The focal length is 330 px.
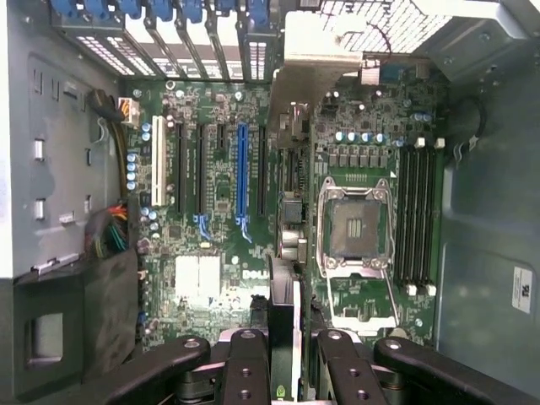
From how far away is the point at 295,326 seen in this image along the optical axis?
123 mm

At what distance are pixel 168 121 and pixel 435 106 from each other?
27.1 cm

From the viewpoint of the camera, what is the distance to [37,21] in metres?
0.207

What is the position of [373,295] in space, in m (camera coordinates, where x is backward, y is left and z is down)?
(-0.346, -0.109, 0.093)

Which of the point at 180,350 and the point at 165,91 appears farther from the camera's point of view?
the point at 165,91

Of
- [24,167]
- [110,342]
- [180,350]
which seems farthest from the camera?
[110,342]

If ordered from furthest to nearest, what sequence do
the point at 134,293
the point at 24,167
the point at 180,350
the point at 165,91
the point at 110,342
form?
the point at 165,91 > the point at 134,293 > the point at 110,342 > the point at 24,167 > the point at 180,350

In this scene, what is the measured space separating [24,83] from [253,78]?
186mm

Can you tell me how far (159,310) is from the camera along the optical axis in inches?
13.40

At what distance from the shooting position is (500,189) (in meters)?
0.258

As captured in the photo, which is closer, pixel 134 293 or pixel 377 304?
pixel 134 293

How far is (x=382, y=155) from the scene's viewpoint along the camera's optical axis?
0.337m

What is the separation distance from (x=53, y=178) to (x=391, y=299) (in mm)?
298

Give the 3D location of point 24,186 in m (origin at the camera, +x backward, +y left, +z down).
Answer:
(-0.198, 0.147, -0.012)

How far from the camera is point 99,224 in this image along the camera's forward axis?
27.0 centimetres

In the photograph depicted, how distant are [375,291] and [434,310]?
0.068 metres

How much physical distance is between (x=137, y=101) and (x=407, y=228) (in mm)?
298

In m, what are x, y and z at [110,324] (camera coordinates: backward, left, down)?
(-0.262, 0.126, 0.094)

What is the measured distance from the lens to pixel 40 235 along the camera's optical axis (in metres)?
0.212

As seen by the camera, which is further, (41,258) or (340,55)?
(41,258)

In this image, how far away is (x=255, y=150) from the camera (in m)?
0.332

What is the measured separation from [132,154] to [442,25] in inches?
11.27

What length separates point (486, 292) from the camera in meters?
0.273
